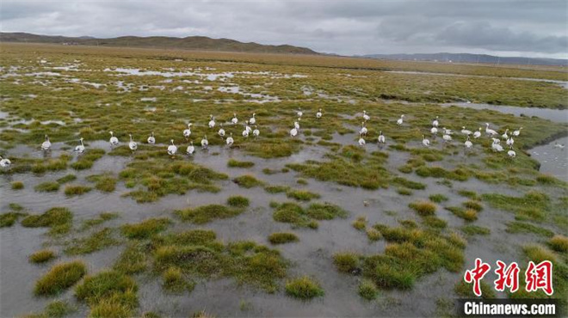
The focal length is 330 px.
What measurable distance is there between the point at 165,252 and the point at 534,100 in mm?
58365

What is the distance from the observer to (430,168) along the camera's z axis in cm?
1866

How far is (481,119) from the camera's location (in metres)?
33.7

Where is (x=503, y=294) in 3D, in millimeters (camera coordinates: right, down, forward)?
(5991, 3708, 9008)

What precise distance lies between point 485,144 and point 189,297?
2385 cm

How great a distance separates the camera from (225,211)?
1297 centimetres

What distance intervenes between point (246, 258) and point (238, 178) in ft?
21.7

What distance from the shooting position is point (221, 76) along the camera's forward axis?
6619 centimetres

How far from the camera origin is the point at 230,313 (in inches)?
315

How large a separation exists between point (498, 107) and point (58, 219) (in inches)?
1946

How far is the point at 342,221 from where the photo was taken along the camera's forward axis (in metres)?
12.7

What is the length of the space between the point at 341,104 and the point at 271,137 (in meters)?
17.4

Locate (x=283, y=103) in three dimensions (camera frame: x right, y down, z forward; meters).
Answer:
(-0.05, -6.42, 38.09)

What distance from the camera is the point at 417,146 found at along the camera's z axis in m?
23.3

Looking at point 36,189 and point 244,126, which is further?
point 244,126

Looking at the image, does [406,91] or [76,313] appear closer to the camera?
[76,313]

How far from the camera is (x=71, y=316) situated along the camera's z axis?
757 centimetres

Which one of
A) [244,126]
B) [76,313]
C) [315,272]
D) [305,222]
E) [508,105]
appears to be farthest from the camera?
[508,105]

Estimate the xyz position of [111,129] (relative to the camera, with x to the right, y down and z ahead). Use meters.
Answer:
(-12.45, -2.14, 23.77)

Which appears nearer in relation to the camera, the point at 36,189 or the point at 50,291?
the point at 50,291

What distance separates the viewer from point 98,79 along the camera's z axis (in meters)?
52.6

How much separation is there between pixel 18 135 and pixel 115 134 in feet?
19.0

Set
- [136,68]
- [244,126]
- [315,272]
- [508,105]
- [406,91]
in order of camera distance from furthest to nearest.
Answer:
[136,68], [406,91], [508,105], [244,126], [315,272]
